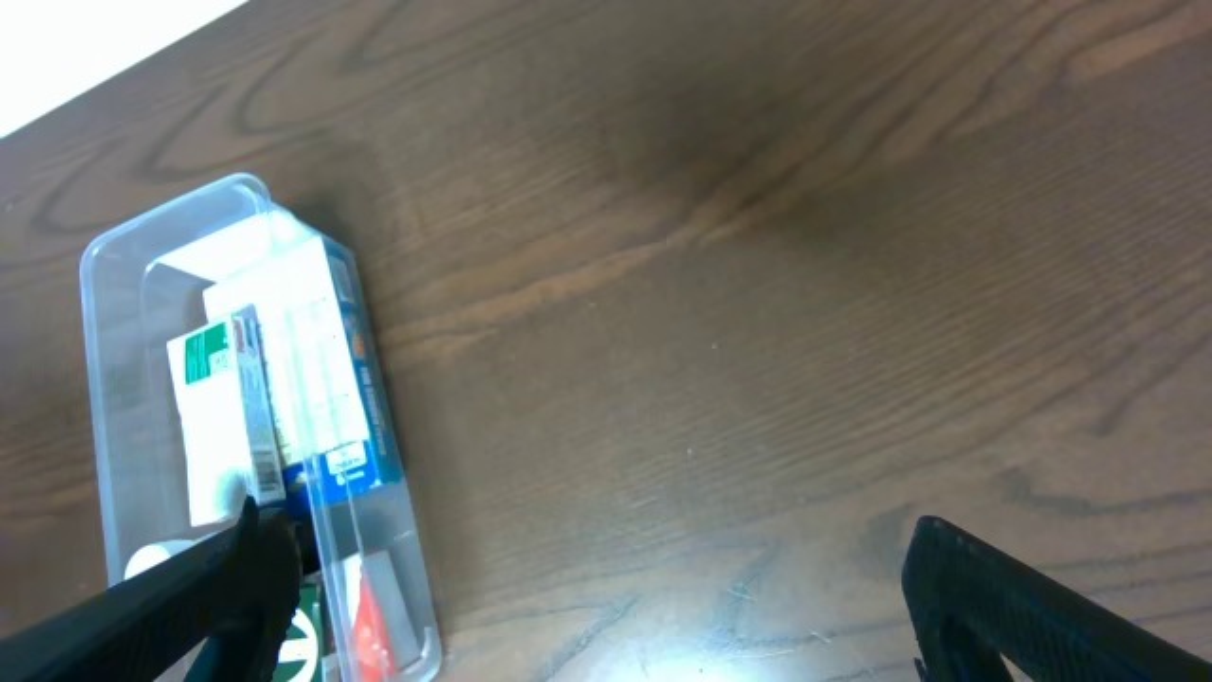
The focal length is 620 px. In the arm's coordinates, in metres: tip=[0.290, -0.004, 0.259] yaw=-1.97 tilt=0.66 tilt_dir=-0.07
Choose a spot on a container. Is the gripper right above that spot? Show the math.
Container: pixel (203, 237)
Spot straight below the gripper: (717, 488)
Error right in the image: about -0.305 m
Error up in the image: about 0.148 m
Image right, in the arm's axes = (cos(yaw), sin(yaw)) = (cos(-1.97), sin(-1.97)) = (-0.389, -0.921)
Image up, in the arm's axes = (-sin(yaw), cos(yaw)) = (0.921, -0.389)
Move = error right * image right + error up * image up = -0.305 * (-0.389, -0.921) + 0.148 * (0.921, -0.389) = (0.255, 0.223) m
New position = tip + move = (0.290, -0.004) + (0.255, 0.223) = (0.545, 0.219) m
Distance to move = sqrt(0.255^2 + 0.223^2) = 0.339 m
Lined up (within 0.02 m)? 0.339 >= 0.02, so no
